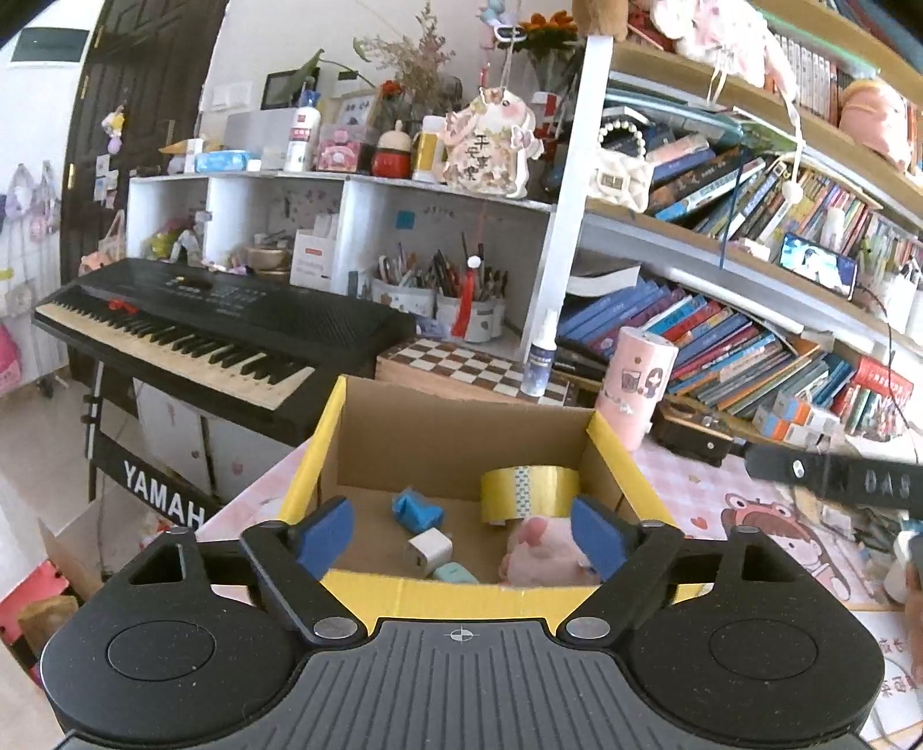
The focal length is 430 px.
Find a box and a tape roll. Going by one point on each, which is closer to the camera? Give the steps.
Box: at (382, 438), depth: about 37.7 cm
Tape roll: at (514, 493), depth: about 33.1 cm
Compare the depths: 33.1 < 37.7
Closer to the camera: tape roll
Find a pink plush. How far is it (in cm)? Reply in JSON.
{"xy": [543, 553], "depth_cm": 27.2}
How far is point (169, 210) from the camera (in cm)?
97.9
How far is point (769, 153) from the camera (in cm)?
49.5
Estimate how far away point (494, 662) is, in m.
0.051
